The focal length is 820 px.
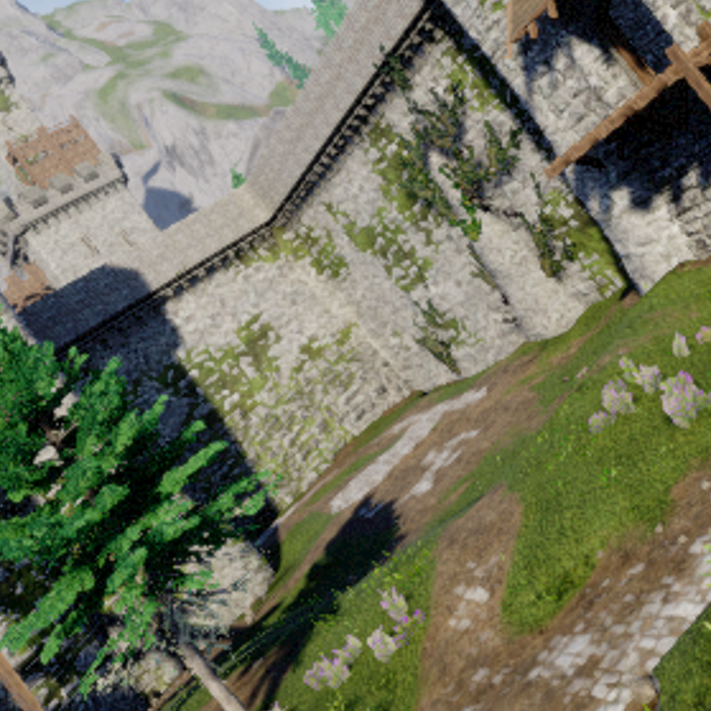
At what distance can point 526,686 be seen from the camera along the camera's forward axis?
44.7 ft

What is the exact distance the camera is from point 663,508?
49.7 feet

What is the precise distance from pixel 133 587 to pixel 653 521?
11.2 metres

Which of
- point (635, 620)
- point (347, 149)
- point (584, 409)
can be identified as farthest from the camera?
point (347, 149)

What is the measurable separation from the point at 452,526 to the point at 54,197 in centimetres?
6970

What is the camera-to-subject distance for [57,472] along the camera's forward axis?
68.1ft

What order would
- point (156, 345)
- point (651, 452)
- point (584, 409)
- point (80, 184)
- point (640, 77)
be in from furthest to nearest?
point (80, 184)
point (156, 345)
point (640, 77)
point (584, 409)
point (651, 452)

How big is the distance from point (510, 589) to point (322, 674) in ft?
15.0

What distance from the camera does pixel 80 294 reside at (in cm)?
4441

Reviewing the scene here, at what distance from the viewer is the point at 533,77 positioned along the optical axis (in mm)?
24559

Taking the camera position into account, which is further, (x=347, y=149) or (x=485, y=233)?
(x=347, y=149)

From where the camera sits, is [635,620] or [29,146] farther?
[29,146]

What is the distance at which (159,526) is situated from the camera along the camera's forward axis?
19023mm

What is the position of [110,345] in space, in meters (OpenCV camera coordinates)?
(-11.81, -1.03, 44.83)

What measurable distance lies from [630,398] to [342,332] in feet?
104

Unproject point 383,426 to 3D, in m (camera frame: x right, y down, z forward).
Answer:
(1.82, 3.37, 44.65)

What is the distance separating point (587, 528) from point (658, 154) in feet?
41.6

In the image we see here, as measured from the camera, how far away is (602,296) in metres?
32.8

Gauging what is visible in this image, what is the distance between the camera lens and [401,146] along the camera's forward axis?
36.6m

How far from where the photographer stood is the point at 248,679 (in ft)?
78.0

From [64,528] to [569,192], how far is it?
20649mm

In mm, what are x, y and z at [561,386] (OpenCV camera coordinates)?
(7373, 1000, 28706)

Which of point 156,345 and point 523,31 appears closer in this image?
point 523,31
